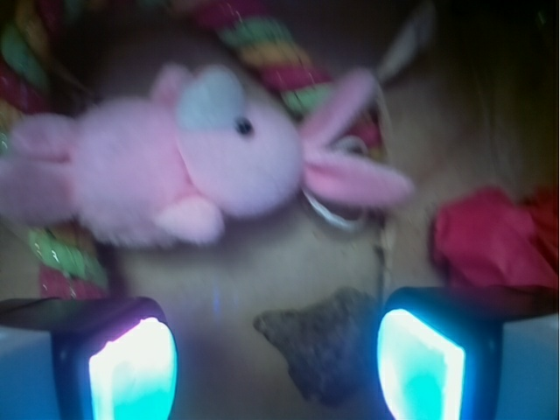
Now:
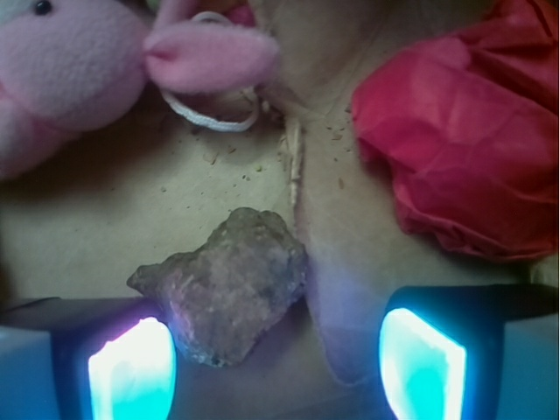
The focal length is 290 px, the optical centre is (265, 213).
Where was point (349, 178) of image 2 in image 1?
[423, 269]
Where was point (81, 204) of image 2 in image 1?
[210, 259]
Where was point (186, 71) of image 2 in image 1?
[338, 187]
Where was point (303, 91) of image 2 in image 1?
hidden
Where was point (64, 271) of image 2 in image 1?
[193, 315]
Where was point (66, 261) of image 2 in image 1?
[195, 306]
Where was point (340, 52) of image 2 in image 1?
[432, 168]
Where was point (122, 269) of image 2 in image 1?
[242, 317]
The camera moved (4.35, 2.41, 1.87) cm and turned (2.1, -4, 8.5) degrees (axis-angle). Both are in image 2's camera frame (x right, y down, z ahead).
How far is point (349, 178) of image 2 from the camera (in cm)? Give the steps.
Same point in image 1: (423, 269)
Lens distortion: small
Without the rotation = (423, 269) rotated by (-2.1, 4, -8.5) degrees = (459, 256)
Disparity in x = 459 - 349 = 110 px
Pixels from centre = 459 - 265 = 194 px
Depth = (focal length * move right - pixels from centre * move ahead) / disparity = (290 * 4.35 - 194 * 1.87) / 110 = (1261.5 - 362.78) / 110 = 898.72 / 110 = 8.2 cm
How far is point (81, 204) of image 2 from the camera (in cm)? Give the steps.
Same point in image 1: (210, 259)
Lens distortion: too large to triangulate
Estimated depth: about 8.1 cm
